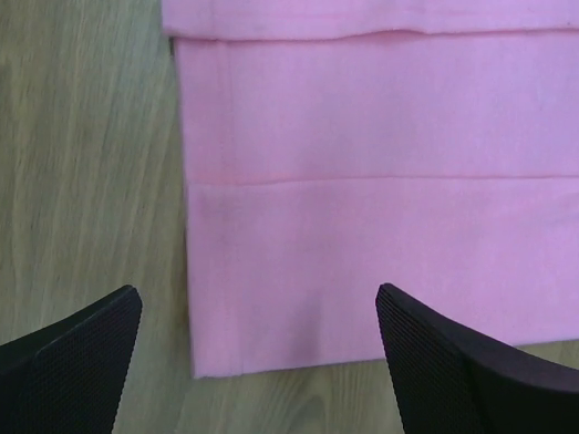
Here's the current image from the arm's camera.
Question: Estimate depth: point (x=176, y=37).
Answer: 19.6 centimeters

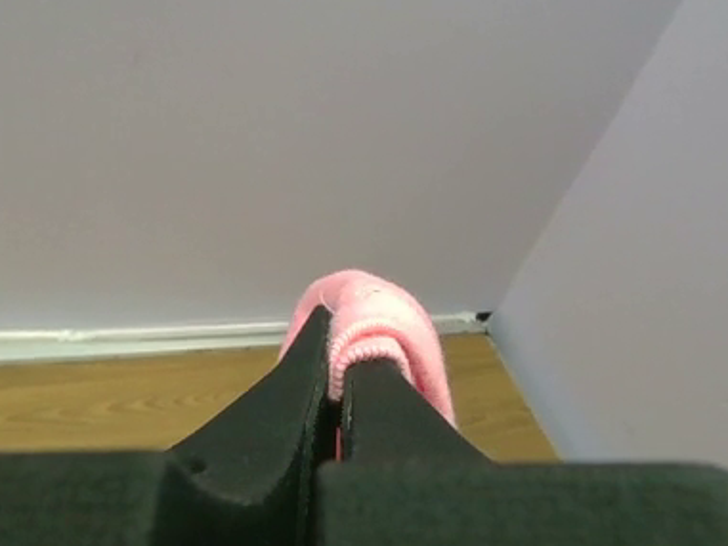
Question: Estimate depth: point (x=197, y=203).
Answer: 74.0 centimeters

